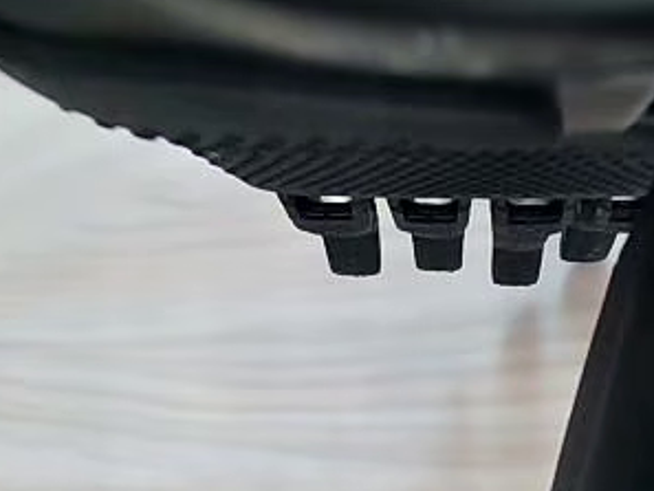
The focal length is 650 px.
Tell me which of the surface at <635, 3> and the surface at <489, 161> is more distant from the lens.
The surface at <489, 161>.
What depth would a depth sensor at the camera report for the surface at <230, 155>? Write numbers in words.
Eighty-three millimetres.
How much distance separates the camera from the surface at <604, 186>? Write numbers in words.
Seventy-two millimetres.
